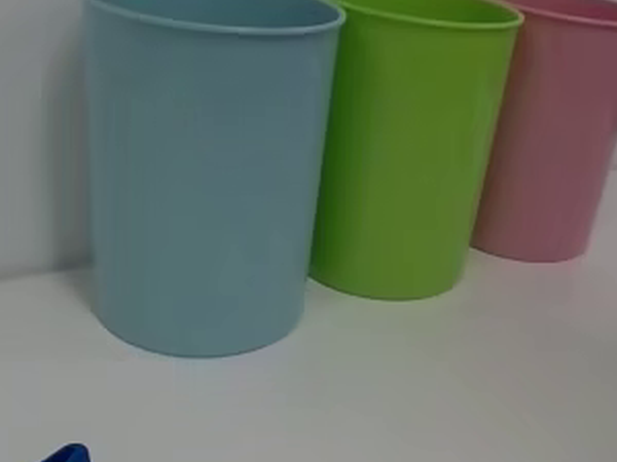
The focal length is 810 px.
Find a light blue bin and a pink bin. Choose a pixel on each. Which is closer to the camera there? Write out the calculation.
Light blue bin: at (206, 136), depth ≈ 45.5 cm
Pink bin: at (572, 77), depth ≈ 63.2 cm
Compare the depths: 45.5 < 63.2
Closer: light blue bin
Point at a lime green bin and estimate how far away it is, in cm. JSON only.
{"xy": [414, 103], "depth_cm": 54.7}
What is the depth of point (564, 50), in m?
0.623
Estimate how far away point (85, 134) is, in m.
0.566
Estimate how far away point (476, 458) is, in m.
0.465
